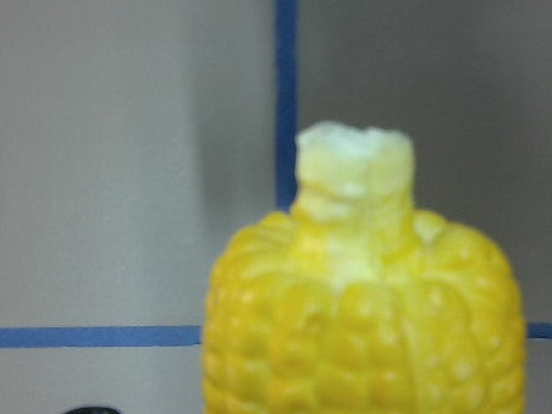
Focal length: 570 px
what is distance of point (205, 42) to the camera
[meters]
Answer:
0.222 metres
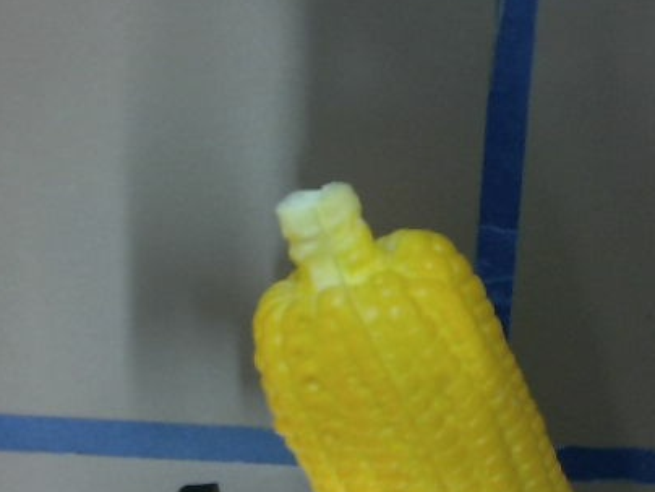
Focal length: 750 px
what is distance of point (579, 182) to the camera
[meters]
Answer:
0.181 metres
